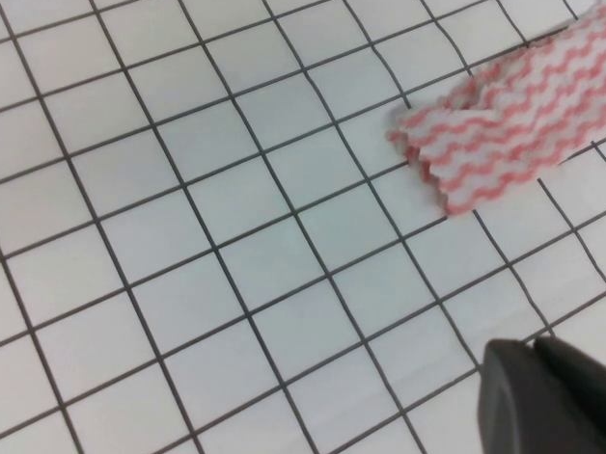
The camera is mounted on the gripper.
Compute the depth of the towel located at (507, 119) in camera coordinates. Roughly 36.3 centimeters.
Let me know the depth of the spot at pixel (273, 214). Roughly 32.8 centimeters.
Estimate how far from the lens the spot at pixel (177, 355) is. Roughly 29.4 centimeters.
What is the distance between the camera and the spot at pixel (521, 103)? Roughly 36.8 centimeters.
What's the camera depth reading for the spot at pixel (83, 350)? Roughly 29.0 centimeters.
